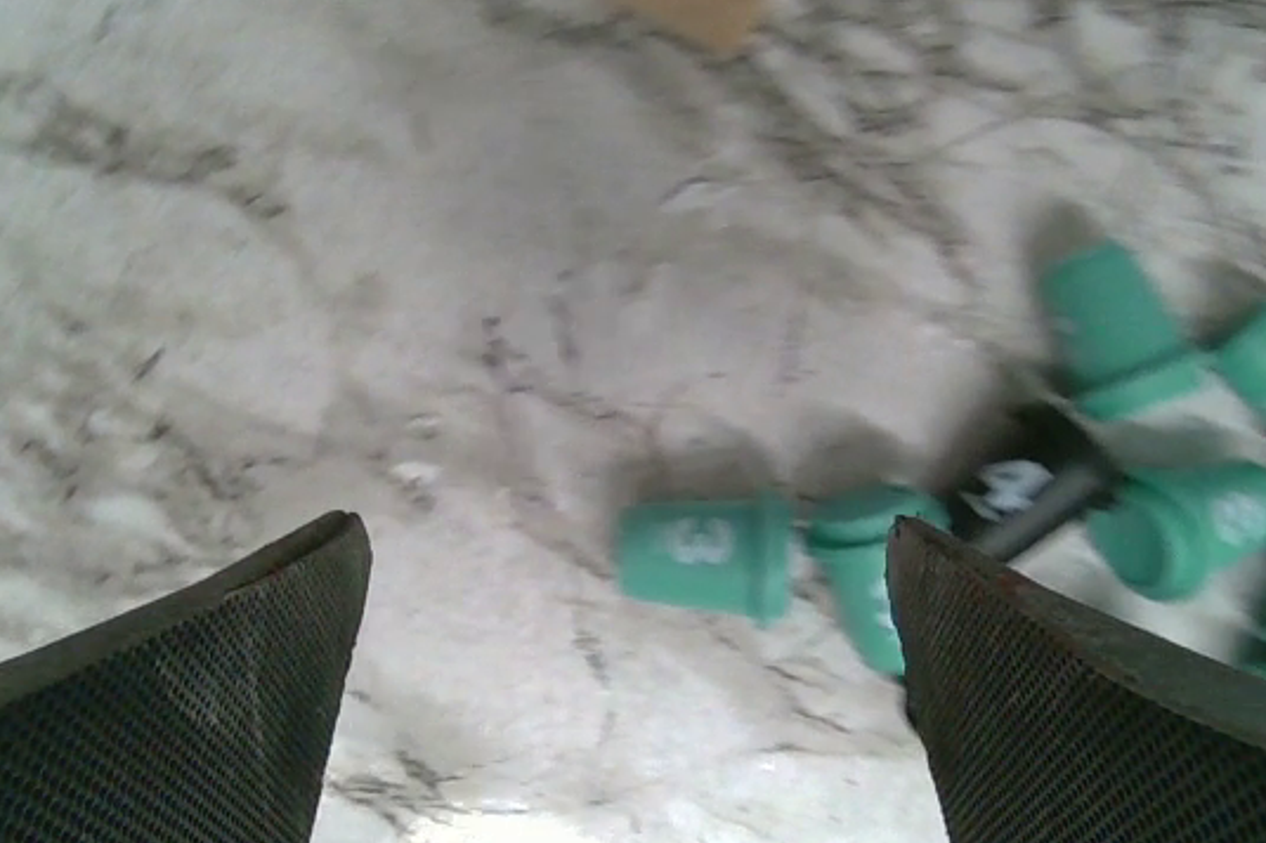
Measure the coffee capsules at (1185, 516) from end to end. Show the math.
Real size ~ 4.7 cm
Edge pixels: (1107, 564), (1265, 469)
Size in pixels = sqrt((1265 - 1107)**2 + (564 - 469)**2) = 184 px
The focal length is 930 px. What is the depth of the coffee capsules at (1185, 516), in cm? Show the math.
Distance from the camera = focal length * real size / size in pixels = 930 * 4.7 / 184 = 23.8 cm
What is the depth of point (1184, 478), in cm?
24.0
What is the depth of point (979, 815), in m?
0.111
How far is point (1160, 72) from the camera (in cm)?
26.7
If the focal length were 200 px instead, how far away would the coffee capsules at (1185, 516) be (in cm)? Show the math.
Distance from the camera = focal length * real size / size in pixels = 200 * 4.7 / 184 = 5.1 cm
